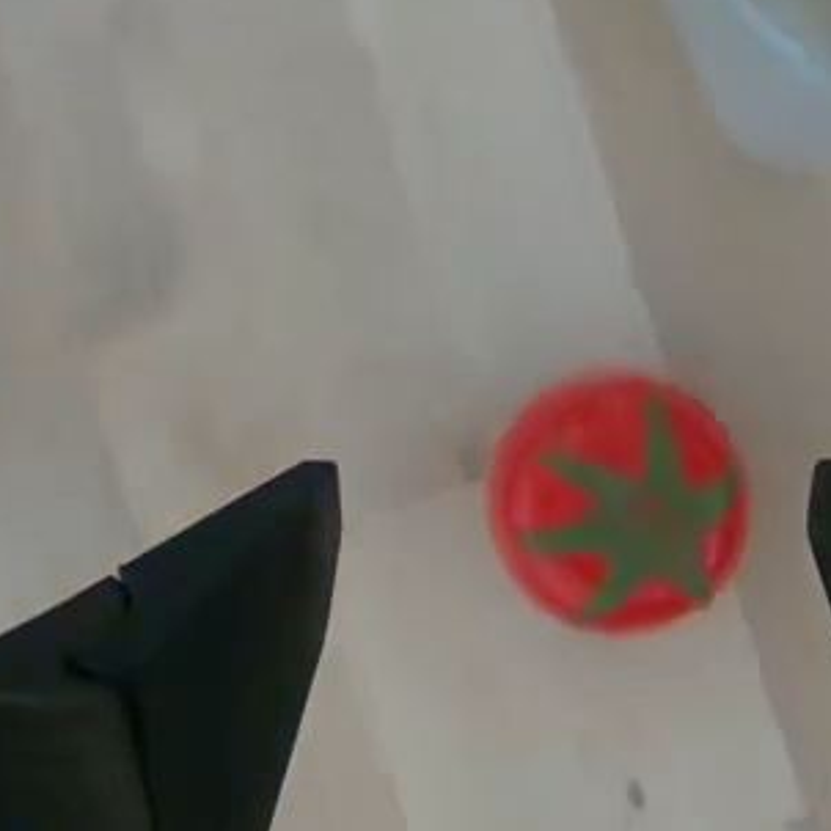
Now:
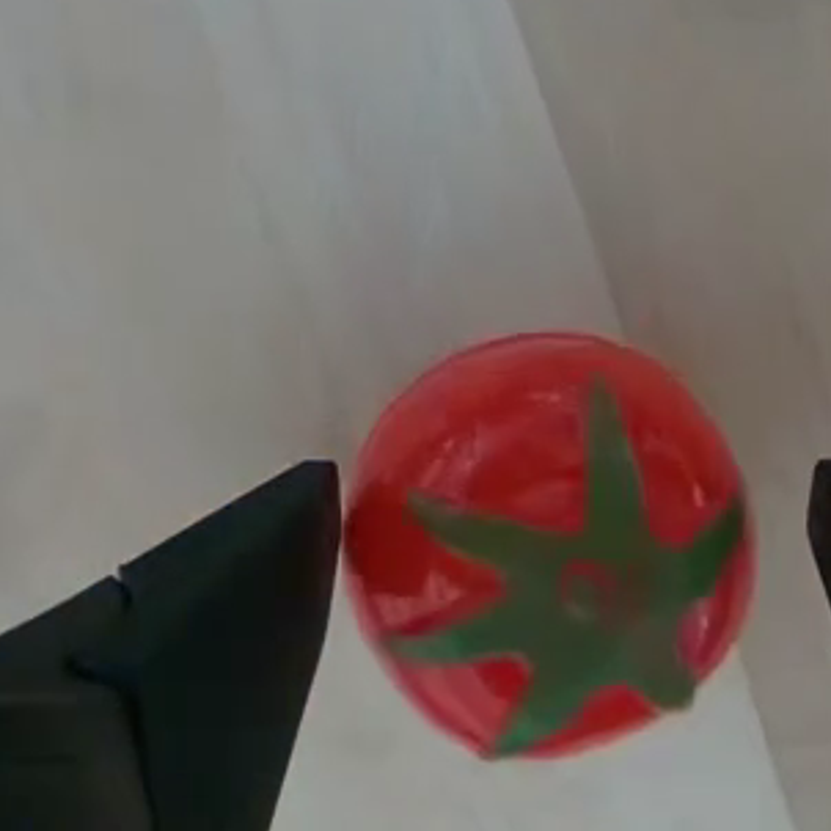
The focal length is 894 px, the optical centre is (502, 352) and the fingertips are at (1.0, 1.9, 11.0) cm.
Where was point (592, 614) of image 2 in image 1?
[647, 532]
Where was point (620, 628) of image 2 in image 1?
[664, 542]
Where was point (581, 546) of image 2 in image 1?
[637, 481]
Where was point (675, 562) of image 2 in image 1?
[698, 501]
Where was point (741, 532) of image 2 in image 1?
[739, 491]
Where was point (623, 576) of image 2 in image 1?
[666, 509]
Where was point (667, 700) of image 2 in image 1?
[693, 595]
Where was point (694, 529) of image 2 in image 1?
[710, 483]
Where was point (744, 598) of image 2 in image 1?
[741, 538]
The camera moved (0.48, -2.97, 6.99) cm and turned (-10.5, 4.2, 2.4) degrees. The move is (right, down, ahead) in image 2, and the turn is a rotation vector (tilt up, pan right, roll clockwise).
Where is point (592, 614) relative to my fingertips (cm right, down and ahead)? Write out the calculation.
In image 1: (647, 532)
Lens distortion: small
With the camera's turn undone = (647, 532) rotated by (10.5, -4.2, -2.4) degrees = (582, 360)
Disparity in y = 360 - 614 = -254 px
Pixels from centre = 360 - 352 = 8 px
Depth = (focal length * move down - pixels from centre * move ahead) / disparity = (894 * (-2.97) - 8 * 6.99) / (-254) = (-2655.18 - 55.92) / (-254) = -2711.1 / (-254) = 10.7 cm
Right of the camera = (x - centre x) * depth / focal length = (592 - 502) * 10.7 / 894 = 1.1 cm
Down from the camera = (y - centre y) * depth / focal length = (614 - 352) * 10.7 / 894 = 3.1 cm
Offset = (right, down, depth) - fingertips = (1.1, 3.1, 10.7) - (1.0, 1.9, 11.0) = (0.1, 1.2, -0.3) cm
Is that point where the fingertips would close? maybe
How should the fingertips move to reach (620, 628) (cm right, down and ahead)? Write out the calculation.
In image 1: (664, 542)
Lens distortion: small
With the camera's turn undone = (664, 542) rotated by (10.5, -4.2, -2.4) degrees = (598, 369)
Disparity in y = 369 - 628 = -259 px
Pixels from centre = 369 - 352 = 17 px
Depth = (focal length * move down - pixels from centre * move ahead) / disparity = (894 * (-2.97) - 17 * 6.99) / (-259) = (-2655.18 - 118.83) / (-259) = -2774.01 / (-259) = 10.7 cm
Right of the camera = (x - centre x) * depth / focal length = (620 - 502) * 10.7 / 894 = 1.4 cm
Down from the camera = (y - centre y) * depth / focal length = (628 - 352) * 10.7 / 894 = 3.3 cm
Offset = (right, down, depth) - fingertips = (1.4, 3.3, 10.7) - (1.0, 1.9, 11.0) = (0.4, 1.4, -0.3) cm
Is that point where the fingertips would close? maybe
